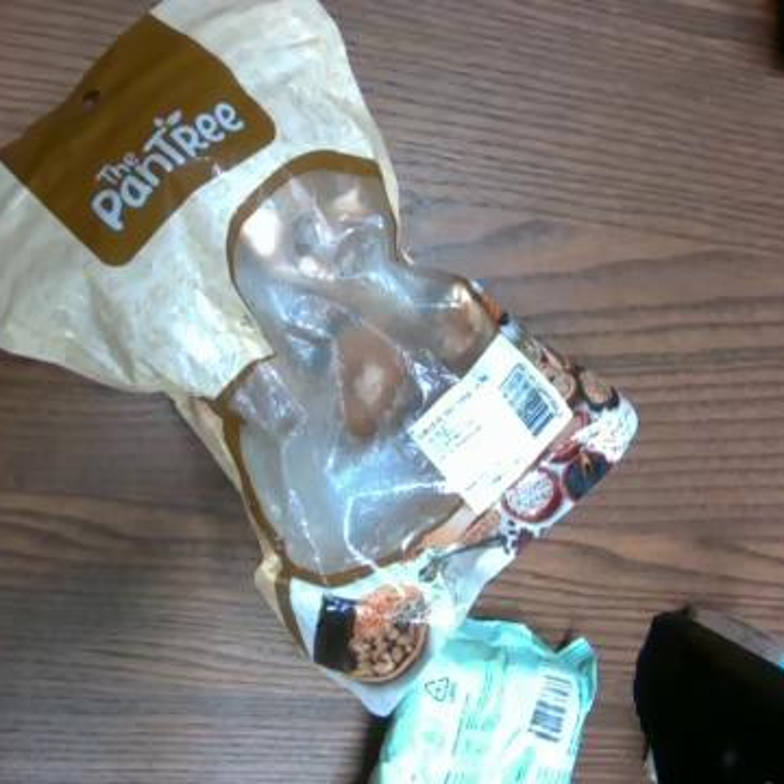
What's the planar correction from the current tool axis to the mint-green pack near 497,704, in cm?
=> 7.5 to the right, 14.5 down
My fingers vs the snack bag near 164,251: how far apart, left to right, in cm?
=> 3.6 to the left
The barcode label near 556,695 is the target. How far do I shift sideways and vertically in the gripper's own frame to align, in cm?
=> 9.9 to the right, 14.6 down
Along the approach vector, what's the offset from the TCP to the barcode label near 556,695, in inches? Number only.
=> 4.6
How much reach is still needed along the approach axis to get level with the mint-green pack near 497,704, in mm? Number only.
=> 112
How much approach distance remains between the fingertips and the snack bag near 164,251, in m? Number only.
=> 0.127
